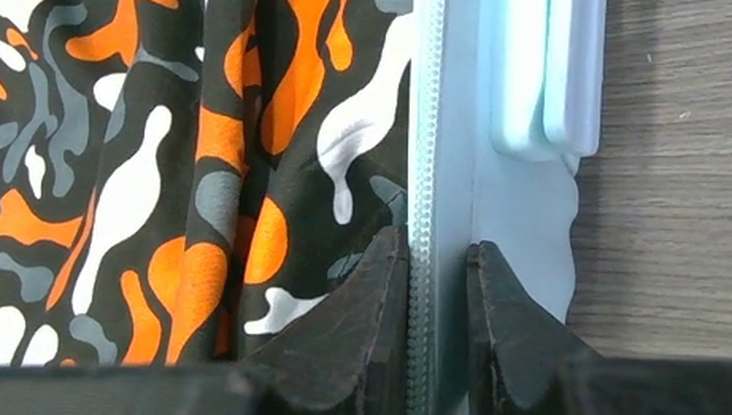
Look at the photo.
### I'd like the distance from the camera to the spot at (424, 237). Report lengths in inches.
Depth: 5.1 inches.

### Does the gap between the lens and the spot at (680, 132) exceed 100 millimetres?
yep

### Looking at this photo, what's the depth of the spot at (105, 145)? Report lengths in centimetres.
23.0 centimetres or so.

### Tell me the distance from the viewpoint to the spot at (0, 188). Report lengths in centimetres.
28.5 centimetres or so.

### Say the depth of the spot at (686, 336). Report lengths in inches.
It's 8.1 inches away.

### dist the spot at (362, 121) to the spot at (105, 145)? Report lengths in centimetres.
I'd say 9.3 centimetres.

